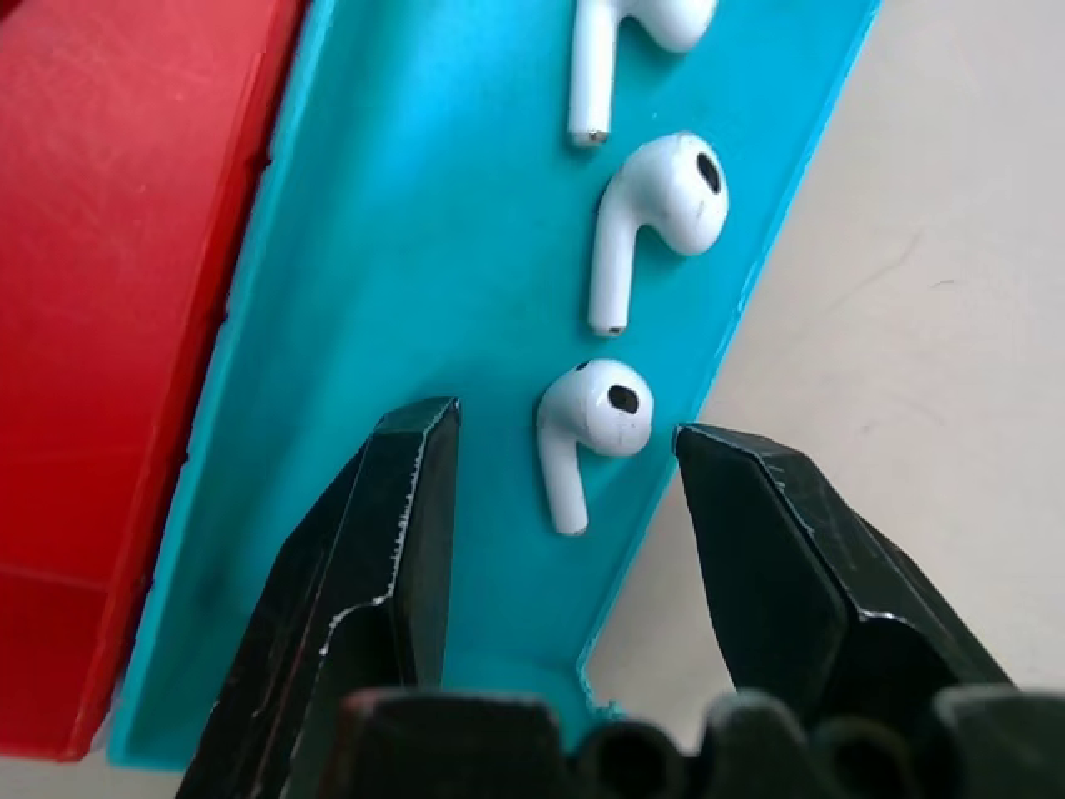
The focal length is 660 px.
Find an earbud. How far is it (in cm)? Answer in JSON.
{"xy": [596, 406], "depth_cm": 9.7}
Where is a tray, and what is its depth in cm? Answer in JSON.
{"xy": [411, 267], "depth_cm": 9.6}
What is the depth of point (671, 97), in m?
0.10
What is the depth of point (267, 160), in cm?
7.4
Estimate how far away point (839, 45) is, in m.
0.10
